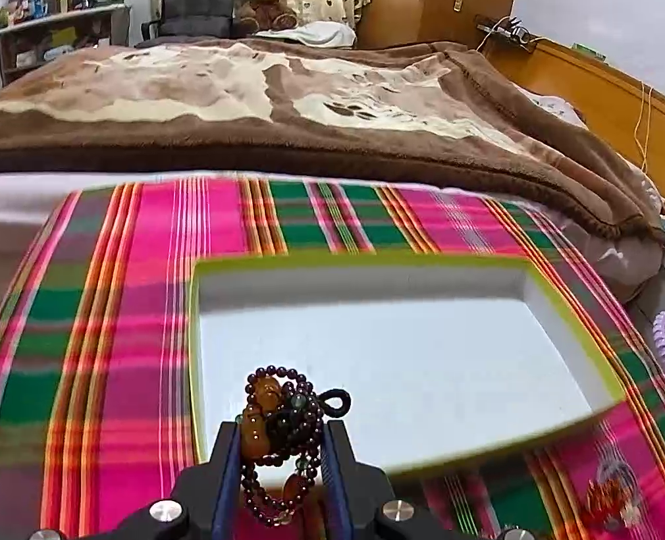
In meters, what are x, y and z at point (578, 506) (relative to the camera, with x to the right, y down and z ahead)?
(0.161, 0.136, 0.187)

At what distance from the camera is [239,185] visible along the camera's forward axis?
392 mm

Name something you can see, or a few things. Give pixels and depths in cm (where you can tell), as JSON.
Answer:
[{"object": "dark beaded bracelet", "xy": [278, 448]}, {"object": "white tray", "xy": [214, 336], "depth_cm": 23.9}]

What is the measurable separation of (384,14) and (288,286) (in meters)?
2.33

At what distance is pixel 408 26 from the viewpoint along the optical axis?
1811 mm

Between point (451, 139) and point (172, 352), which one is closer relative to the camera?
point (172, 352)

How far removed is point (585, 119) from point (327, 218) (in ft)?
5.00

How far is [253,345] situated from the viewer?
0.784ft

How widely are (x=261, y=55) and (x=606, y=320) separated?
1.34 meters

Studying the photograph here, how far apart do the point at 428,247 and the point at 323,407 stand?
27.0 cm

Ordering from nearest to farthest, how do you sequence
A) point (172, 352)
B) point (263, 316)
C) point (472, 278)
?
point (172, 352) → point (263, 316) → point (472, 278)

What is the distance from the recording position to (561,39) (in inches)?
55.81

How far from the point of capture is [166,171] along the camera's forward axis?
48.8cm

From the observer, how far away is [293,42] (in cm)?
205.6

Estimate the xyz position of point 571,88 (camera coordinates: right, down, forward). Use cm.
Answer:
(102.7, -79.8, 137.9)

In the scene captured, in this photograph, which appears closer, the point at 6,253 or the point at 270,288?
the point at 270,288

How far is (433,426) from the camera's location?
217 mm

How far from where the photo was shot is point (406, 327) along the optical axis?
276 millimetres
